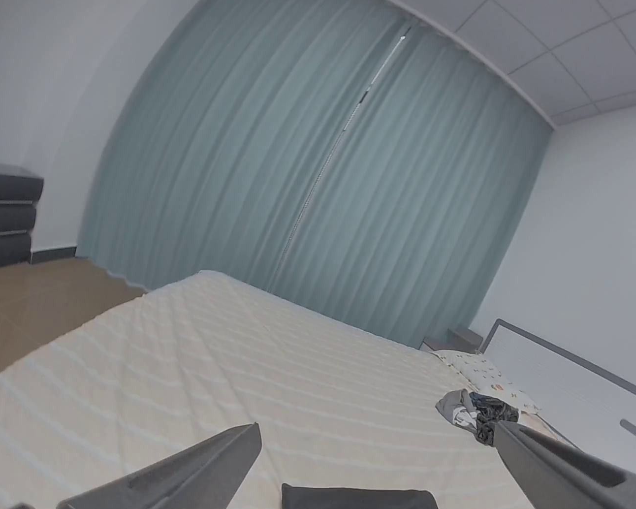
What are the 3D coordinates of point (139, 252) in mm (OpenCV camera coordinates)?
(-1325, -58, 1773)

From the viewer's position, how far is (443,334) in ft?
6.337

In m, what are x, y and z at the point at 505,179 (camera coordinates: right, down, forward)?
(1.565, -0.722, 1.834)

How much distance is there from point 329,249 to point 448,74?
176.8 cm

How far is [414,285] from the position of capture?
1.879 metres

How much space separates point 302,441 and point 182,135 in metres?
2.013

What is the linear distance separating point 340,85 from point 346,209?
92.5cm

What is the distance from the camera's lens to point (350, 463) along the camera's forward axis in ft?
1.384

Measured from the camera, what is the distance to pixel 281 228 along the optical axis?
181.1 cm

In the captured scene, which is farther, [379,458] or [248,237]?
[248,237]

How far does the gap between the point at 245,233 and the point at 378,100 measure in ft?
4.428

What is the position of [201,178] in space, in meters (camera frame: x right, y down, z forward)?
(-0.813, -0.538, 1.759)

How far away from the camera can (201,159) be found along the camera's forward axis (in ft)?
5.740

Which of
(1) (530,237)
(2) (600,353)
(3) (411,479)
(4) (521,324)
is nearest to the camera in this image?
(3) (411,479)

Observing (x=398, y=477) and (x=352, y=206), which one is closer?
(x=398, y=477)

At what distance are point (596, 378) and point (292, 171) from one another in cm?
223.2

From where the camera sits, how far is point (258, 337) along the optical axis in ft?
2.924

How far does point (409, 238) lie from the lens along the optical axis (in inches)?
72.82

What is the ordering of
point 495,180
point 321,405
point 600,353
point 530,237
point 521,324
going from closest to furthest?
point 321,405 → point 600,353 → point 521,324 → point 530,237 → point 495,180

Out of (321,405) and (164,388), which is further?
(321,405)

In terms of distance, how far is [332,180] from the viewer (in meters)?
1.800

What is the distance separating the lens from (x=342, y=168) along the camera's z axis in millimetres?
1798

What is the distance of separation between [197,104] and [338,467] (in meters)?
2.200
